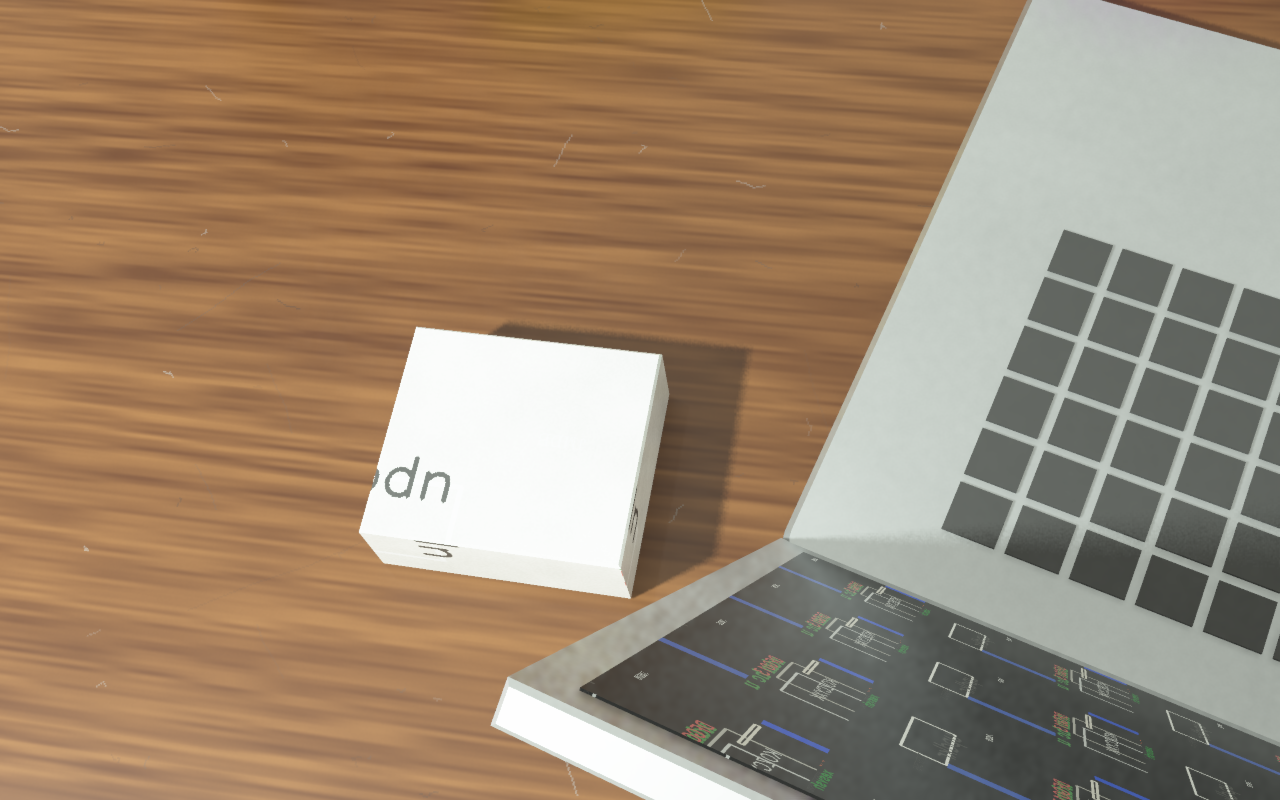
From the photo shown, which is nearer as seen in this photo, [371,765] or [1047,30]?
[371,765]

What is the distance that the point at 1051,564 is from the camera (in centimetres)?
39.6

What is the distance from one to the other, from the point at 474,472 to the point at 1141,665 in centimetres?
19.6

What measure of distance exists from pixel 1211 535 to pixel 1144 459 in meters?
0.028

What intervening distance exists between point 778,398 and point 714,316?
37 millimetres

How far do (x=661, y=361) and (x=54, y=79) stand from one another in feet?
0.917

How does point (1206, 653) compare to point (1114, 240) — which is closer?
point (1206, 653)

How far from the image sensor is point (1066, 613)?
1.281 feet

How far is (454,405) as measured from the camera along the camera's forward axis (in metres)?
0.420

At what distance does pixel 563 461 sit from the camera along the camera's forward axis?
40.8cm

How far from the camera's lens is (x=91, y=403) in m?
0.466

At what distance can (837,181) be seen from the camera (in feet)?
1.560

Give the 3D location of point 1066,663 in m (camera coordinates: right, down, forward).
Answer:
(0.114, 0.071, 0.370)

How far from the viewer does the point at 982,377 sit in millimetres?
425

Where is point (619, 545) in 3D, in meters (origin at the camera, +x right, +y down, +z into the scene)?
(-0.006, 0.042, 0.395)

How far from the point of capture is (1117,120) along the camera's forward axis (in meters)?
0.461

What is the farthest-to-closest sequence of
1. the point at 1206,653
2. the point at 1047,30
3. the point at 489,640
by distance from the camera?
the point at 1047,30 > the point at 489,640 > the point at 1206,653
